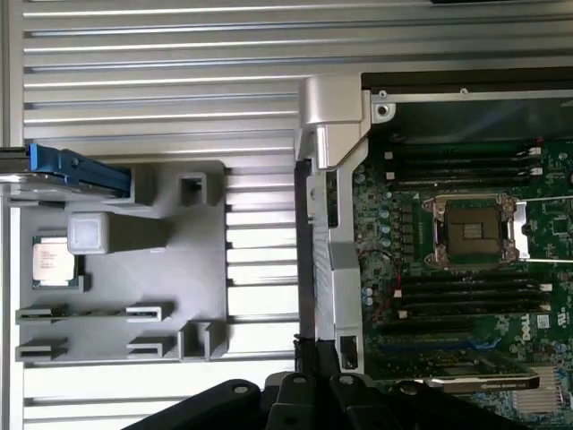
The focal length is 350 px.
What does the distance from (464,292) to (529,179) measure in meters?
0.134

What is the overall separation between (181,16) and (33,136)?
20.9 centimetres

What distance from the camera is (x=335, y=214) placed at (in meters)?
0.226

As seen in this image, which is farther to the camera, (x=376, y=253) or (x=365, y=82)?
(x=376, y=253)

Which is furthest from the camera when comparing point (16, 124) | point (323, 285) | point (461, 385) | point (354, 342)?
point (16, 124)

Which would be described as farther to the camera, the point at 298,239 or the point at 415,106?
the point at 298,239

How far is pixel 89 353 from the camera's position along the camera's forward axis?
36.3 cm

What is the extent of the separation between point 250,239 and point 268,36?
0.225 meters

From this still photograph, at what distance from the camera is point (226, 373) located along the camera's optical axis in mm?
369

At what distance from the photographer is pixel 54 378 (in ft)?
1.213

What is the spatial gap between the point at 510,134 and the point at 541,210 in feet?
0.296

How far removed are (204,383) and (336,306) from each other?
23.3 cm

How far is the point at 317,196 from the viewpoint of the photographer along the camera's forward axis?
236mm

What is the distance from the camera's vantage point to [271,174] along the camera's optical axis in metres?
0.379

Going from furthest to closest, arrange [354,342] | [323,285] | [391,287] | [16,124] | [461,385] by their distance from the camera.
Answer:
[16,124], [391,287], [461,385], [323,285], [354,342]

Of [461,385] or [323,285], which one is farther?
[461,385]

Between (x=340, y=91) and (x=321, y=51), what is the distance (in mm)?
205

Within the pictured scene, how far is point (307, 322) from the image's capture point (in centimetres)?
35.5

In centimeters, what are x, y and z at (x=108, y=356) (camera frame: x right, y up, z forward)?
(-18.4, -14.3, 36.3)

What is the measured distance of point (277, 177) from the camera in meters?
0.379

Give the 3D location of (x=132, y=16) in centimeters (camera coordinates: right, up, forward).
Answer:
(-17.0, 22.5, 38.7)

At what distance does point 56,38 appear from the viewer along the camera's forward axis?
0.386 meters

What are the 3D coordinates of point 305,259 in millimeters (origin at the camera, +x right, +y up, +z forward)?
(20, -41, 358)
